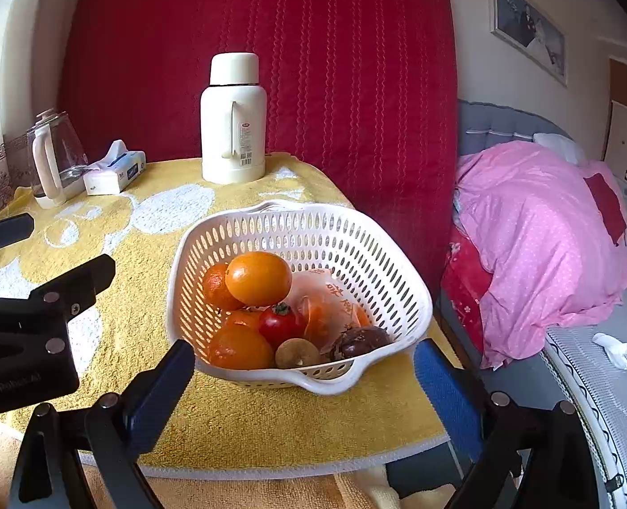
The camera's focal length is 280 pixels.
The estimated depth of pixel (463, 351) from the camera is 100.3 cm.
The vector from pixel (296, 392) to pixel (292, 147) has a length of 91.1 cm.
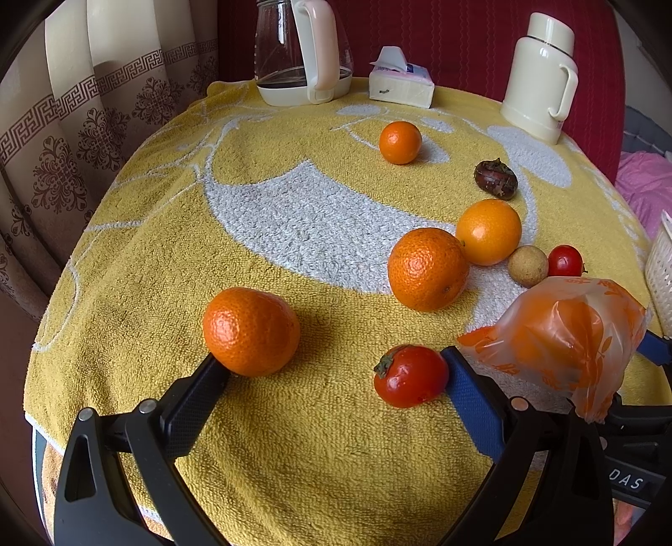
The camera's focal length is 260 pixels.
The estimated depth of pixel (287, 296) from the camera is 13.1 cm.
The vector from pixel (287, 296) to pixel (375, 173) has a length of 12.5 cm.
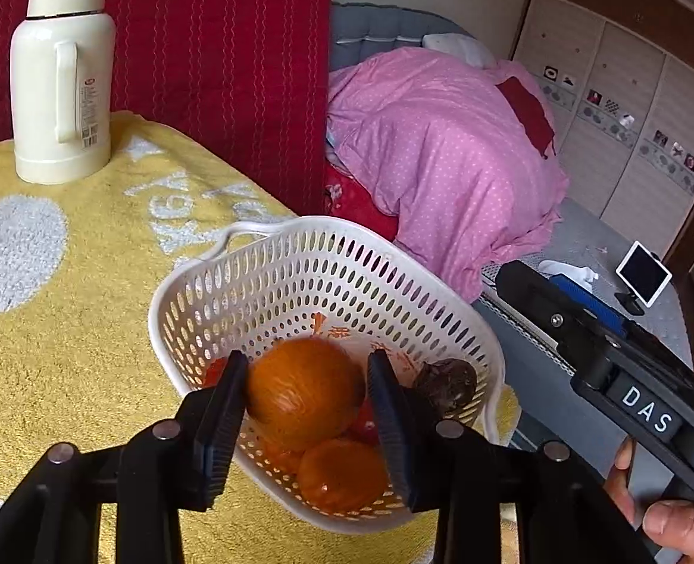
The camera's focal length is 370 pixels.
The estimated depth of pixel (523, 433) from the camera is 27.6 cm.
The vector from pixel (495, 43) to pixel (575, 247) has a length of 220.8 cm.
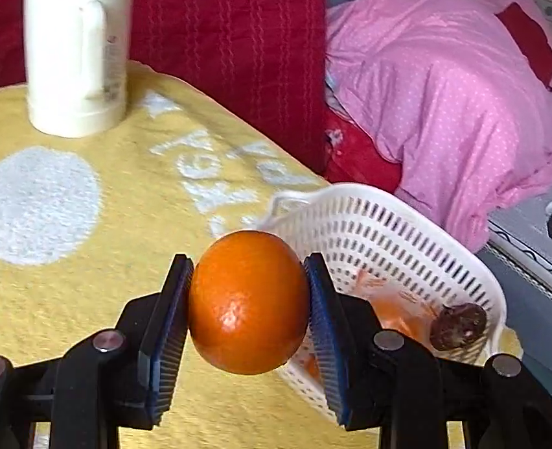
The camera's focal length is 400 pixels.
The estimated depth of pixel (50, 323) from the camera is 23.6 cm.
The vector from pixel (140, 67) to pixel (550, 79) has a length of 186.8 cm.
